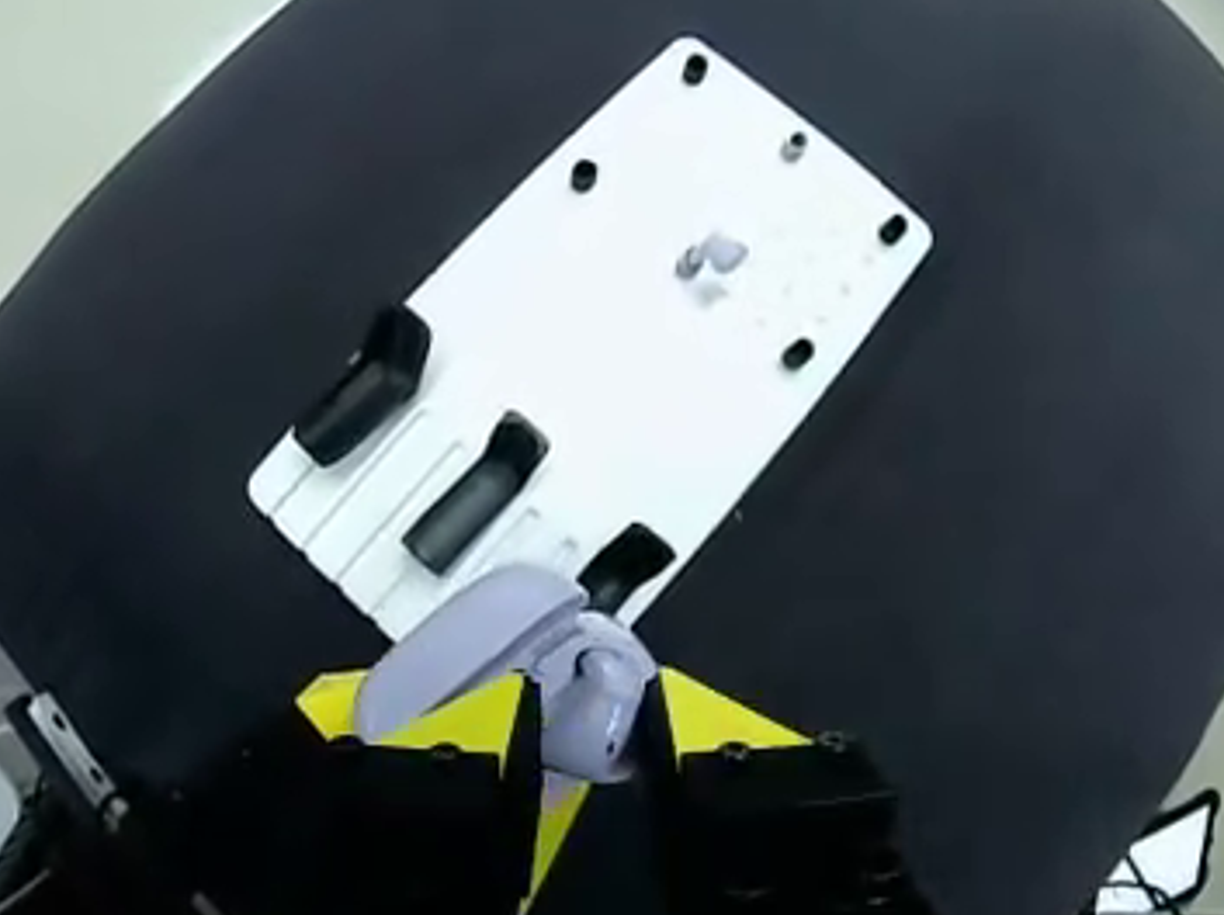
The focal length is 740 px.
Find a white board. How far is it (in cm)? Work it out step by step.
Position in the image: (570, 320)
Edges: (459, 249), (736, 500)
Span in pixels = sqrt((736 - 459)**2 + (500 - 249)**2) = 374 px
Real span ~ 15.8 cm
Distance from the camera = focal length * real span / span in pixels = 740 * 15.8 / 374 = 31.3 cm
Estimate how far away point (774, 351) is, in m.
0.308
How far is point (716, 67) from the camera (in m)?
0.333
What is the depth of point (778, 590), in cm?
29.5
